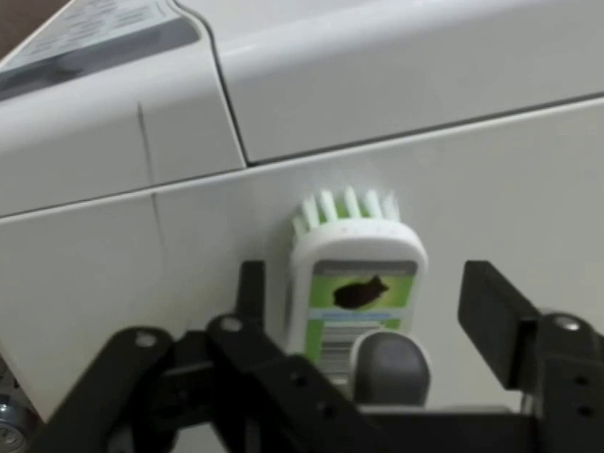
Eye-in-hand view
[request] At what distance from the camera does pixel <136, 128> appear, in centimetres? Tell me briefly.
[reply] 14.4 centimeters.
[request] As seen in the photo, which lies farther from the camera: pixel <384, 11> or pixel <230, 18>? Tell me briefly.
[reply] I think pixel <230, 18>.
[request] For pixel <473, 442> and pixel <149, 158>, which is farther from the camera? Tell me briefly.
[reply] Pixel <149, 158>, it's more distant.
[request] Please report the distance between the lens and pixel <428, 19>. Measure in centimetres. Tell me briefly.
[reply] Looks like 14.7 centimeters.
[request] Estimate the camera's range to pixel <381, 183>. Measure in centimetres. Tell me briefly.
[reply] Roughly 16.7 centimeters.
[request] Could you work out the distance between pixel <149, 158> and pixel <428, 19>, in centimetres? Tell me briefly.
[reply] Somewhere around 8.6 centimeters.
